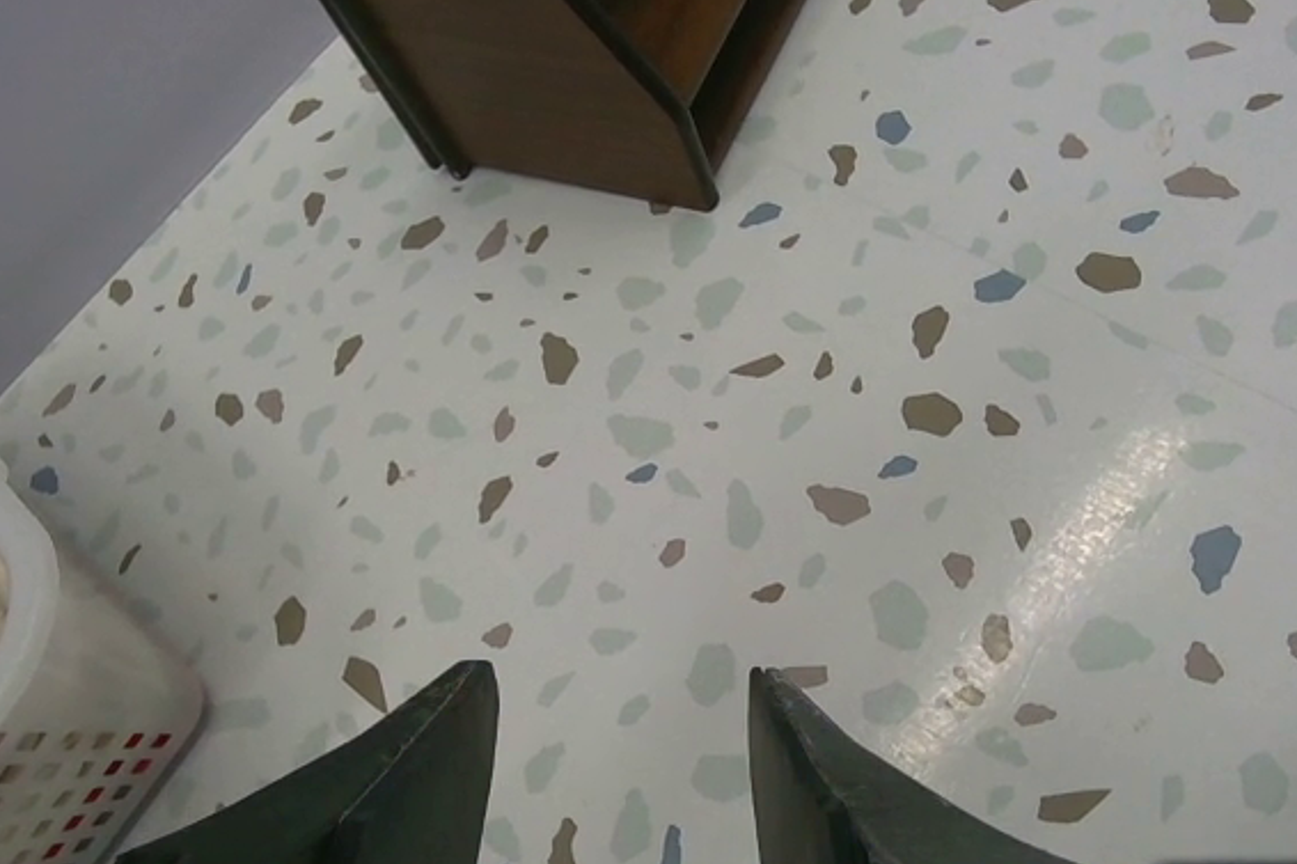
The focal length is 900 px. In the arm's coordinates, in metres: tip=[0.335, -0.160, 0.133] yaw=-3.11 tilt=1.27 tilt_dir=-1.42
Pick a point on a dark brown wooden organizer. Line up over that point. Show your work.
Dark brown wooden organizer: pixel (617, 85)
Spot straight below the gripper: (788, 784)
Offset right in the picture ~ -0.030 m
Offset up in the picture ~ 0.216 m
Picture right, in the arm's axes = (cos(yaw), sin(yaw)) = (cos(-3.11), sin(-3.11)) = (-1.000, -0.032)
Picture up, in the arm's axes = (-sin(yaw), cos(yaw)) = (0.032, -1.000)
Move = offset right * picture right + offset up * picture up = -0.030 * (-1.000, -0.032) + 0.216 * (0.032, -1.000) = (0.037, -0.215) m
Goal = tip + move = (0.335, -0.160) + (0.037, -0.215) = (0.372, -0.375) m
Length of the move = sqrt(0.037**2 + (-0.215)**2) = 0.218 m
Already lined up (within 0.02 m)? 0.218 >= 0.02, so no
